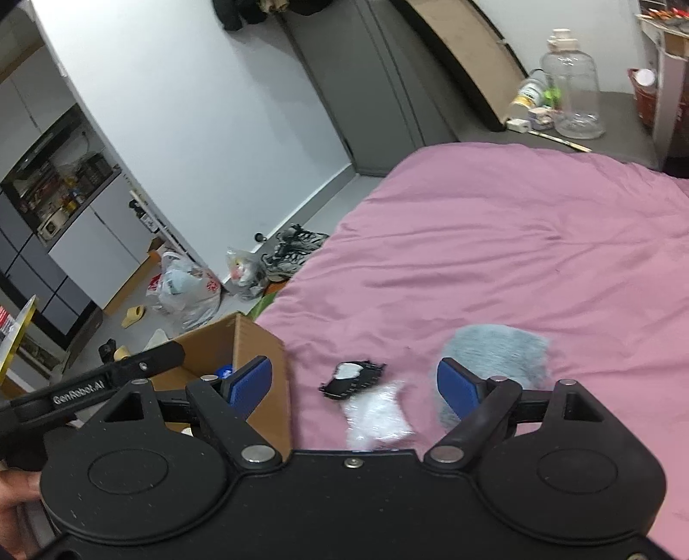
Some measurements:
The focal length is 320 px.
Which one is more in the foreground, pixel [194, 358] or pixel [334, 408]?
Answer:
pixel [334, 408]
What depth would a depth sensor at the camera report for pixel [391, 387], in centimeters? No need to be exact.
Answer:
28
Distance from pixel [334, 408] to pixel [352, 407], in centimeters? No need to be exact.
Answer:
4
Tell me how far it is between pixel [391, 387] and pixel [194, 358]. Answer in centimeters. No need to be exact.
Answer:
25
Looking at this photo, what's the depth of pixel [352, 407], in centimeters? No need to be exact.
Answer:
28
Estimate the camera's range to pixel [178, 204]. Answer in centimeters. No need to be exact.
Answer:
111
